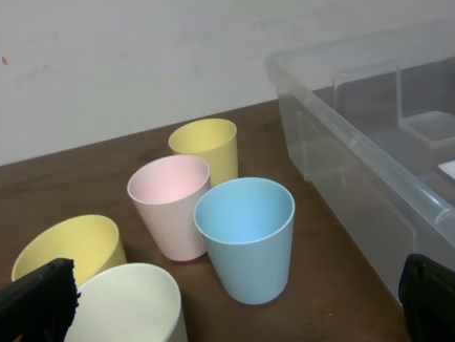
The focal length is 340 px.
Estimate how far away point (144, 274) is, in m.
0.225
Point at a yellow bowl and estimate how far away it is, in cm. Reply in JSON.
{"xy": [83, 240], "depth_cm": 28.1}
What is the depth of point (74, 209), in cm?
42.8
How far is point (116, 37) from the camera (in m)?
0.518
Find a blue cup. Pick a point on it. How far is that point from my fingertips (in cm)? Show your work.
Where the fingertips would meet: pixel (227, 274), depth ≈ 9.5 cm
Blue cup: pixel (243, 217), depth ≈ 29.9 cm
Forward = object depth - fingertip depth = 29.9 - 9.5 = 20.4 cm
Right of the fingertips ≈ 1.2 cm
Down from the fingertips ≈ 2.2 cm
Distance = √(forward² + right² + down²) = √(20.4² + 1.2² + 2.2²) = 20.6 cm
